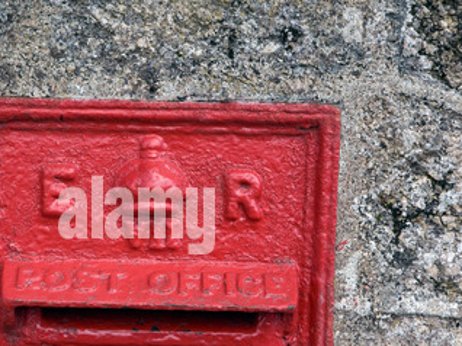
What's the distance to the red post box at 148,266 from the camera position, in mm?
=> about 542 mm
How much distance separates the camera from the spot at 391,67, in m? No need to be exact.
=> about 0.56 m
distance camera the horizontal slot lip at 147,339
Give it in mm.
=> about 562 mm
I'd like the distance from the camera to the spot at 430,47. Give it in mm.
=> about 555 mm
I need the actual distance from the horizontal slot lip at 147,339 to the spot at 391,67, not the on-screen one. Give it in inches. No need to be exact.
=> about 10 in
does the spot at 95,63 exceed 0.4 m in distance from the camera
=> yes
